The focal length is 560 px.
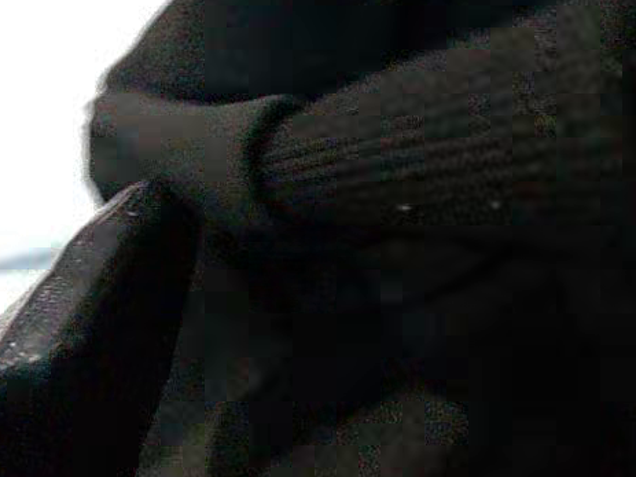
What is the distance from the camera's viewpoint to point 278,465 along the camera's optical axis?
0.088 meters

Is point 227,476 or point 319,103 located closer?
point 319,103

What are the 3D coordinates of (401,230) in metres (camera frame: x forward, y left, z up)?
(0.062, -0.009, 0.001)

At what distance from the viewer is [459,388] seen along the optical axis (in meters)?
0.087

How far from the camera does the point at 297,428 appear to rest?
91mm

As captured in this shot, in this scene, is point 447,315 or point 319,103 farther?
point 447,315

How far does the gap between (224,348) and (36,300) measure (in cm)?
3.9

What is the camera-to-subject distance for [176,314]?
0.288 ft

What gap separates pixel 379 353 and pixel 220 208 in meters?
0.036

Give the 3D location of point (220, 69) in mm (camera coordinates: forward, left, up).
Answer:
(86, 15, 26)

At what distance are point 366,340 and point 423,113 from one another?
0.156ft

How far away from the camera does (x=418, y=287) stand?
0.296ft

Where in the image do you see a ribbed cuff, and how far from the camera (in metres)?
(447,149), 0.054 metres

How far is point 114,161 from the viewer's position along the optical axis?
97 millimetres

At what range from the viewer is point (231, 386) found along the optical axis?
0.313 feet

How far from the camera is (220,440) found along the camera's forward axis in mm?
91
